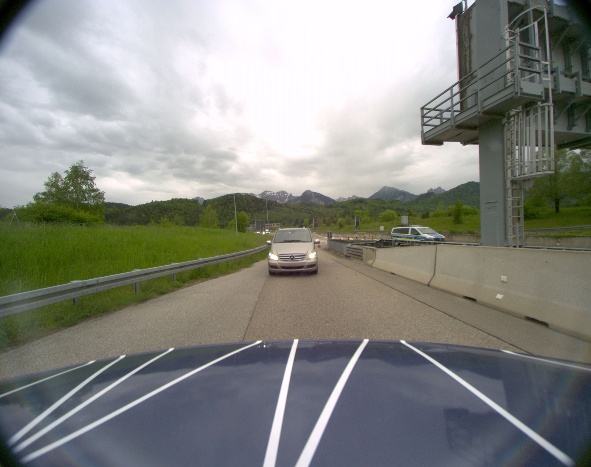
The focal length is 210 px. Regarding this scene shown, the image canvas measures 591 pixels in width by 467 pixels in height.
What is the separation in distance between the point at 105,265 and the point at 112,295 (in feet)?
12.8

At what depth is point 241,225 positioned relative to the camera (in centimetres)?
5401

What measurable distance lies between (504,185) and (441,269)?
3484 mm

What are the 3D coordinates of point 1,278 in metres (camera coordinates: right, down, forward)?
(-7.30, 1.04, 5.12)

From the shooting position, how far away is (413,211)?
60.4m

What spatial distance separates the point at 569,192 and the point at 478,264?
4549 centimetres

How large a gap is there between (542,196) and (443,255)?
49.8 metres

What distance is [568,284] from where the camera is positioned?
298 cm

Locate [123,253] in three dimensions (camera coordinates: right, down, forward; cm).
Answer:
(-730, 73, 873)

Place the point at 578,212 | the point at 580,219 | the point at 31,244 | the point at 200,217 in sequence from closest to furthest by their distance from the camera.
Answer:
the point at 31,244
the point at 580,219
the point at 578,212
the point at 200,217

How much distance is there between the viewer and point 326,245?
25.3 meters

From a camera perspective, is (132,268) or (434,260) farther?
(132,268)

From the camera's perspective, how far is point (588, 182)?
2850 centimetres

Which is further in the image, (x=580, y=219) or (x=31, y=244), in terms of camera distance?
(x=580, y=219)

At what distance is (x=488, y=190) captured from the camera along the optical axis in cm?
655

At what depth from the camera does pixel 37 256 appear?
19.7 feet

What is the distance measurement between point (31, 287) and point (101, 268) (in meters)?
1.72

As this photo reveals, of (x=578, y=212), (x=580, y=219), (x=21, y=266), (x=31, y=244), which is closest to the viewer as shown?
(x=21, y=266)

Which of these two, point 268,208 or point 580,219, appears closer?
point 580,219

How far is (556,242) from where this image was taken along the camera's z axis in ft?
49.1

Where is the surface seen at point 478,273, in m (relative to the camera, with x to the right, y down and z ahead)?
(3.83, 0.80, 4.38)

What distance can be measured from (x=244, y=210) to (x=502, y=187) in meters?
53.5

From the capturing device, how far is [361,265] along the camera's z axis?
35.2 feet
